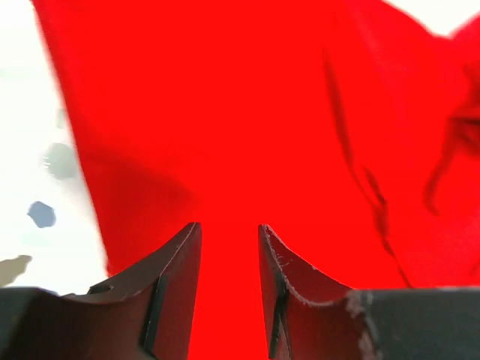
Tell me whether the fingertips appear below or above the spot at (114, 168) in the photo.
Below.
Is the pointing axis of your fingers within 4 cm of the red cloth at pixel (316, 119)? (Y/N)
N.
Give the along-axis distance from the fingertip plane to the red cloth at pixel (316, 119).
9.9 cm.
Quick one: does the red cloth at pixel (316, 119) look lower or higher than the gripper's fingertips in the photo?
Higher.
